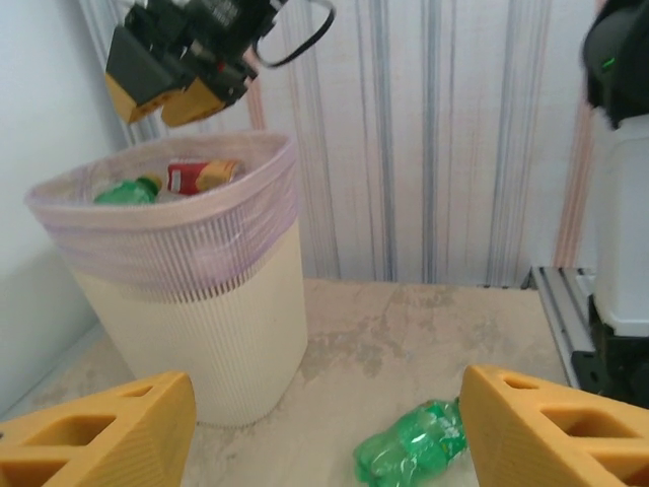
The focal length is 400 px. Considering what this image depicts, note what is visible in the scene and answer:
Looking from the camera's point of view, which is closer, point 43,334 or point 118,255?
point 118,255

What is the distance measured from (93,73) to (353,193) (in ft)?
1.785

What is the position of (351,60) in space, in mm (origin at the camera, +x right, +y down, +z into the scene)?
(49, -284, 619)

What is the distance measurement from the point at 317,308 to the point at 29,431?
608 millimetres

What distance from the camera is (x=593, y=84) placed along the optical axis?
30.1 centimetres

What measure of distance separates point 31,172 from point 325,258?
53.2 cm

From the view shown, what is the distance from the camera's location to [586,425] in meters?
0.070

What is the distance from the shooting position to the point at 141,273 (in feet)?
1.148

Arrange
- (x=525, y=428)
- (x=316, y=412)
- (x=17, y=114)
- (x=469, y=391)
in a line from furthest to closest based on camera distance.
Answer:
(x=17, y=114), (x=316, y=412), (x=469, y=391), (x=525, y=428)

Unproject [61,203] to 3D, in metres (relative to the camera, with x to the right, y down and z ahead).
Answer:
(-0.233, -0.034, 0.352)

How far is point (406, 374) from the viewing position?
1.703 feet

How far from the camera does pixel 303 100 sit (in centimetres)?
66.9

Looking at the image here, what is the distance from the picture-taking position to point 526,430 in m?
0.064

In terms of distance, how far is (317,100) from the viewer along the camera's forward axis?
2.175ft

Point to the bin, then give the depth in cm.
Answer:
[193, 304], 36.9 cm

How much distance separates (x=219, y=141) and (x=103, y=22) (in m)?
0.370

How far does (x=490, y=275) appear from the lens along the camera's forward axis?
728 millimetres

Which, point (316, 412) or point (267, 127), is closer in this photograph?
point (316, 412)
